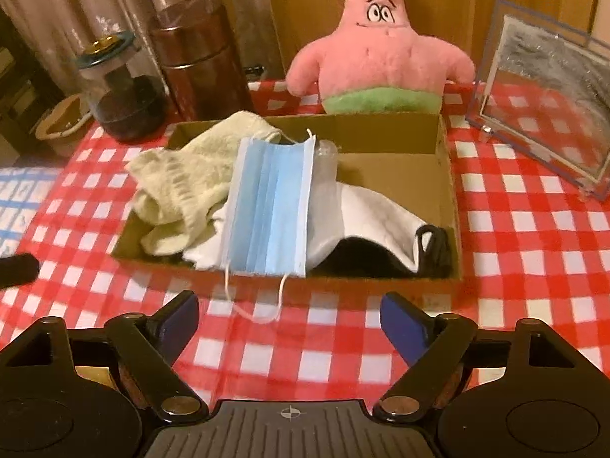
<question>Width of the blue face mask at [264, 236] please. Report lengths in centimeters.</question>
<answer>approx. 7.7 centimeters</answer>
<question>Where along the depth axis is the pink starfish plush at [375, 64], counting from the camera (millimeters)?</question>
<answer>approx. 386 millimeters</answer>
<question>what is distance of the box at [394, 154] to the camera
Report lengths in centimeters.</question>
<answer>approx. 44.8 centimeters</answer>
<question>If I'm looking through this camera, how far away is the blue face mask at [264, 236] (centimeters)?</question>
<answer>approx. 34.4 centimeters</answer>
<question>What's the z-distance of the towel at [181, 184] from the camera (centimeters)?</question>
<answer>approx. 36.8 centimeters</answer>
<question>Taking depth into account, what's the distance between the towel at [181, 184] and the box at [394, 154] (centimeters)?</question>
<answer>approx. 25.7 centimeters</answer>
